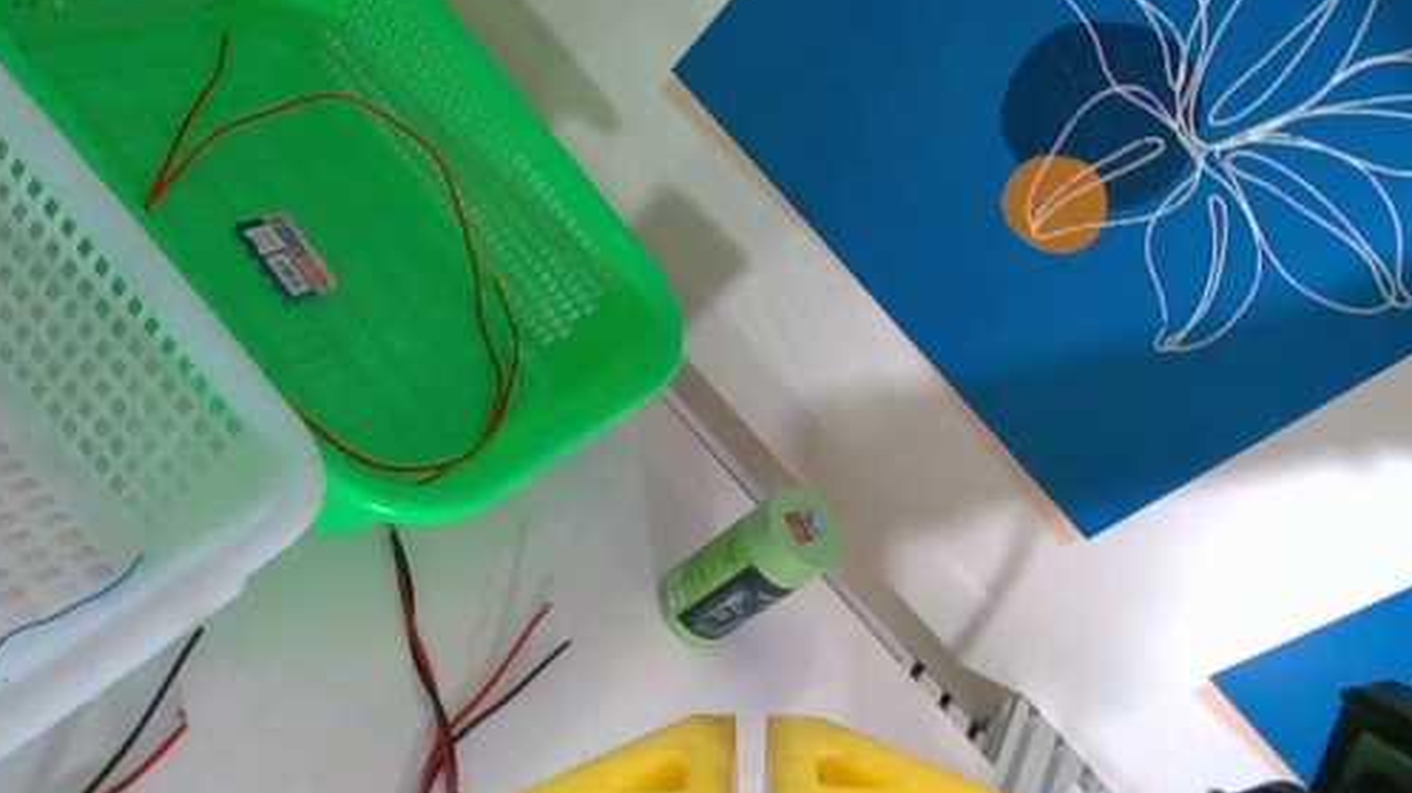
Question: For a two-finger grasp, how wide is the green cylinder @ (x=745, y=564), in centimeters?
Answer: 4.6 centimeters

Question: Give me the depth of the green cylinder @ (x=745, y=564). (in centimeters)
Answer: 59.9 centimeters

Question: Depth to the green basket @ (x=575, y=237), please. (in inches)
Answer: 26.0 inches

